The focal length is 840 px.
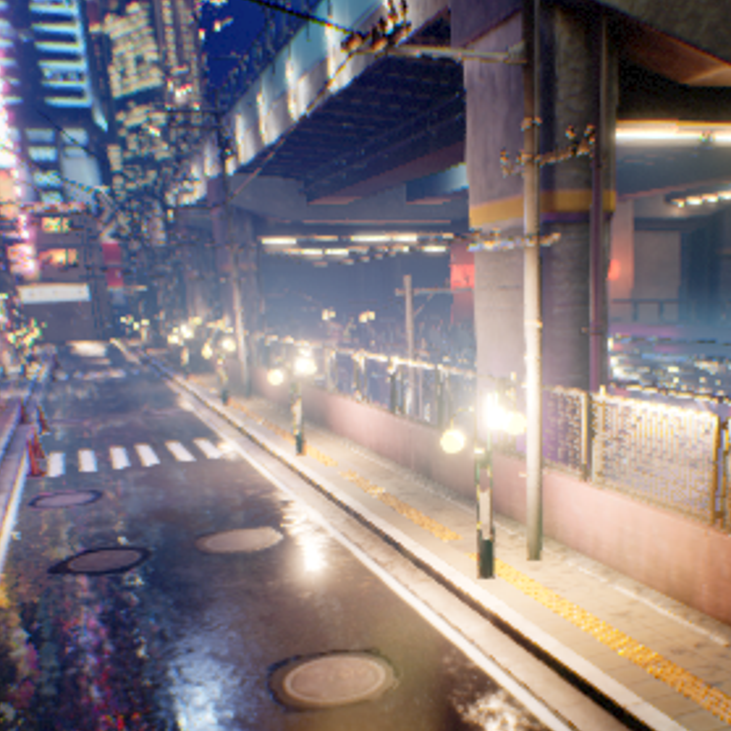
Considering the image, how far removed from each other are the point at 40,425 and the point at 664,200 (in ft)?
128

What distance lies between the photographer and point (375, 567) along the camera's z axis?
1191 centimetres

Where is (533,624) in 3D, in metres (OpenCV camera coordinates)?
(1.87, 2.89, 8.85)

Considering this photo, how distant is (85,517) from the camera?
1604 centimetres

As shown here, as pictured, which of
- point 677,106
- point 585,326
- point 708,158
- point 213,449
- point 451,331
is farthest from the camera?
point 451,331

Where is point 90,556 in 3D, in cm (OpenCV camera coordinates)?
(-436, 311, 1341)

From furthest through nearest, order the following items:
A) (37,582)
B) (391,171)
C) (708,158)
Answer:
1. (708,158)
2. (391,171)
3. (37,582)

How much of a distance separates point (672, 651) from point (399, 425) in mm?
10270

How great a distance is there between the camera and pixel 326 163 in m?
41.5

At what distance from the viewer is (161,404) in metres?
33.3

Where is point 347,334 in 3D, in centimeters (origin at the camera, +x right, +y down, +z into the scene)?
(-95, -145, 5204)

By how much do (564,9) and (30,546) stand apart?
12.4 m

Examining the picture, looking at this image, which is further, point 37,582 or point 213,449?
point 213,449

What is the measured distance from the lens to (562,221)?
15085 millimetres

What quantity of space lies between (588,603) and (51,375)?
44.9 metres

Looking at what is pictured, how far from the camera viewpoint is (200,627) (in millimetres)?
10037

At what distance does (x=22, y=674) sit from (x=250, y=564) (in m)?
4.00

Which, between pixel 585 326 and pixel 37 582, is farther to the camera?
pixel 585 326

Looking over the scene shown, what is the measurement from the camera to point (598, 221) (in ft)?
48.9

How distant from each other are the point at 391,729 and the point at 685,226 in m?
53.0

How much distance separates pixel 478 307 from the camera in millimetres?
17629

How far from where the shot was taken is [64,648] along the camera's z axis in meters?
9.69

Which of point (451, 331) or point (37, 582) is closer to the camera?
point (37, 582)
